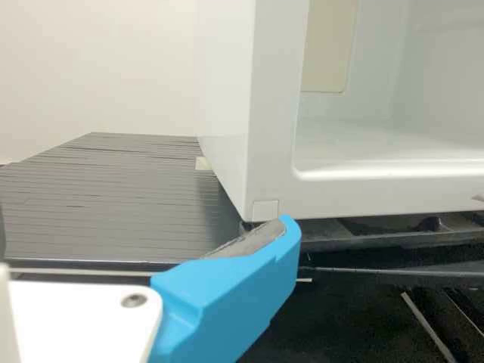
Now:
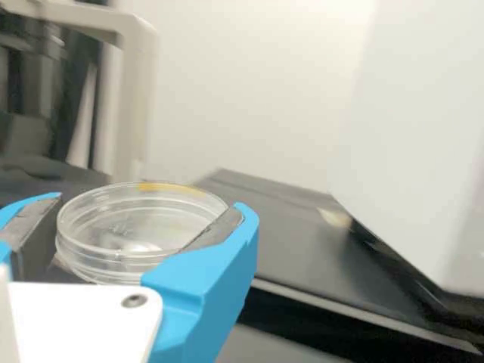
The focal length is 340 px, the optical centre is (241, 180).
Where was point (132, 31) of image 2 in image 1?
out of view
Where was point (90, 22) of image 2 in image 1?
out of view
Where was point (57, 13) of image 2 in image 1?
out of view
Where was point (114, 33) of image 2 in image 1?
out of view
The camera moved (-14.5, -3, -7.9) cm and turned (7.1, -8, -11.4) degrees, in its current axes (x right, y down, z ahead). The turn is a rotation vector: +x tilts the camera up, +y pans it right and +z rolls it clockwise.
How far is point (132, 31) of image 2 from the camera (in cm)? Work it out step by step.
Match in image 1: out of view, so can't triangulate
Depth by eye ≈ 33.7 cm
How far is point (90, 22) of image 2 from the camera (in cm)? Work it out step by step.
Match in image 1: out of view, so can't triangulate
Depth by eye ≈ 34.1 cm
